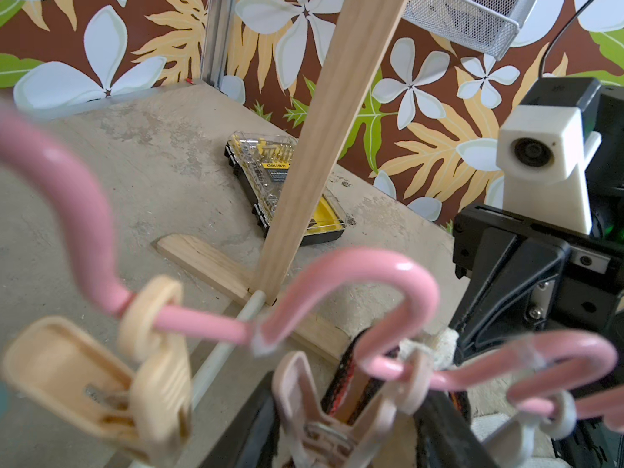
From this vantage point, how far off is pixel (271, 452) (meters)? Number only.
0.086
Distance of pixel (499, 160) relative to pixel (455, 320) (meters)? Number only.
0.087
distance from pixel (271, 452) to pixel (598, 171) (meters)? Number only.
0.250
